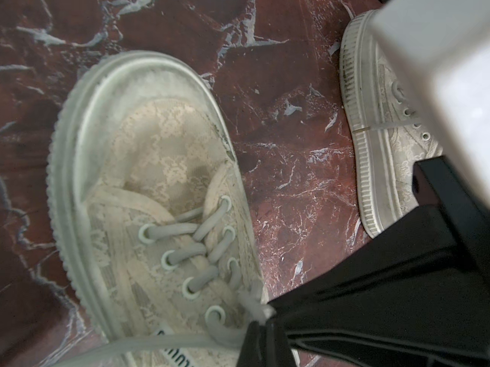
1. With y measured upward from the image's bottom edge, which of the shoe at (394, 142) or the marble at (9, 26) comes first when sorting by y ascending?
The shoe.
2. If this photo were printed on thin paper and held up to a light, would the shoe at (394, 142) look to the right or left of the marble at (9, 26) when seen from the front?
Right.
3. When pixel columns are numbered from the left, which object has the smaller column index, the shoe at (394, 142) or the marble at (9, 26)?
The marble.
